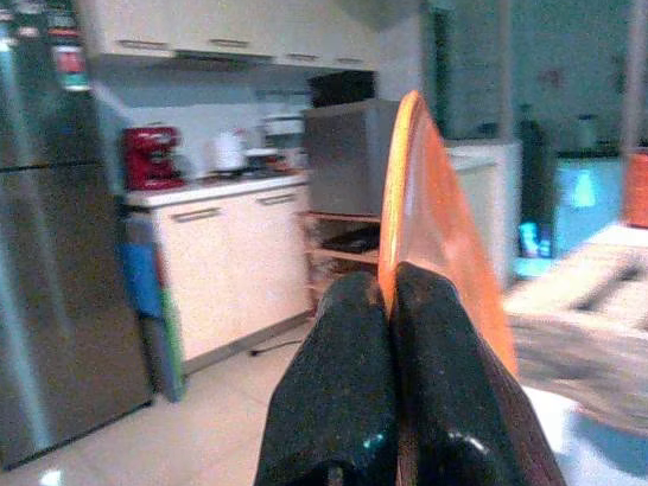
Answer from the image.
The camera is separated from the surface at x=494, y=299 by 220 mm.
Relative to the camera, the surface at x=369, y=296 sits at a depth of 83 mm.
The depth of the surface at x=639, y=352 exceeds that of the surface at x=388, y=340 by 313 mm.
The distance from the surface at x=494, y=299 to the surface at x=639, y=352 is 258 mm.
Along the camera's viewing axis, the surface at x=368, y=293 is 84 mm out.
